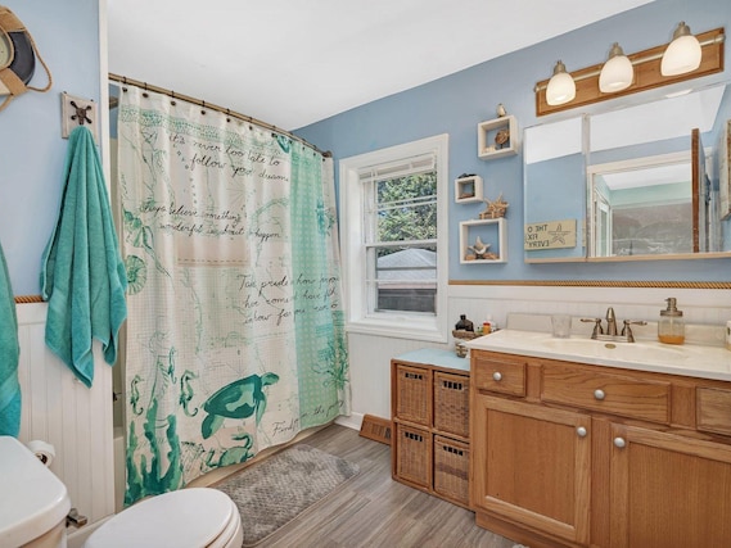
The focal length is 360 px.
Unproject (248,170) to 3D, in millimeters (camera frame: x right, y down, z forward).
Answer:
(-733, -652, 2230)

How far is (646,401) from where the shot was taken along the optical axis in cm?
131

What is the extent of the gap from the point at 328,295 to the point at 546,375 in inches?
65.1

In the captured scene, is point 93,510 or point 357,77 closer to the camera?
point 93,510

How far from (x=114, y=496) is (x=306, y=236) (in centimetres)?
178

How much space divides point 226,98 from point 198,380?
1.96 m

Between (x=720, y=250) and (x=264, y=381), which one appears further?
(x=264, y=381)

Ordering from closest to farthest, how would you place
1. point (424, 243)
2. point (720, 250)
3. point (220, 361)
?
point (720, 250), point (220, 361), point (424, 243)

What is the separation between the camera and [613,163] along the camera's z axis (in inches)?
70.6

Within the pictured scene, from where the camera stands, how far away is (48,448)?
1.22m

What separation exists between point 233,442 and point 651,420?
2038mm

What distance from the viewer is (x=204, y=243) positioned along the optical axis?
6.59 ft

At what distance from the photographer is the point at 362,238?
2994mm

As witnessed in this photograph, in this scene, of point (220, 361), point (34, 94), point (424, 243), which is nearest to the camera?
point (34, 94)

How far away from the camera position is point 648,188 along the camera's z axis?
1.72 metres

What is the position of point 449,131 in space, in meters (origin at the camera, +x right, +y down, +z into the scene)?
(0.54, -0.93, 2.35)

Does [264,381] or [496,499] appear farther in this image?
[264,381]

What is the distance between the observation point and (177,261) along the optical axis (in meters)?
1.89

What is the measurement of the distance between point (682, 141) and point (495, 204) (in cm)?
84

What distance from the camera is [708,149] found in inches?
62.6

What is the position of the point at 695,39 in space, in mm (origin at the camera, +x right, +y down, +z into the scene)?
(1405, -1002, 1551)

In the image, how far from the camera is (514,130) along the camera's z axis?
204cm

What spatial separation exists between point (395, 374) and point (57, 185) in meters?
1.85
